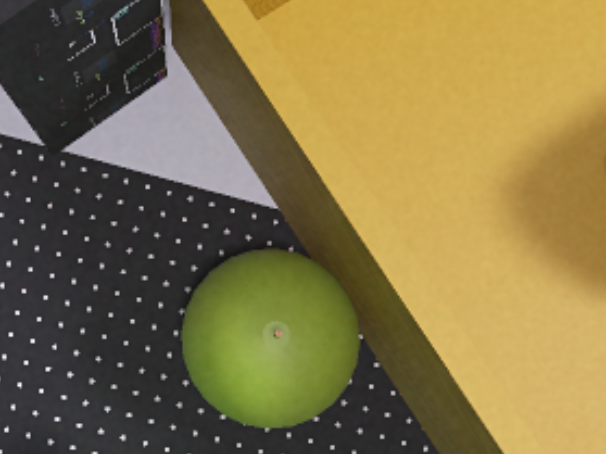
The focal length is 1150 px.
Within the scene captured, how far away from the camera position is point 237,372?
435 mm

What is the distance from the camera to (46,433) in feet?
1.589

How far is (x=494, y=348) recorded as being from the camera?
505mm

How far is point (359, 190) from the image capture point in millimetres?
388

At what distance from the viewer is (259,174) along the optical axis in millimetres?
500

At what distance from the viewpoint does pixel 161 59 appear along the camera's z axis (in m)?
0.478
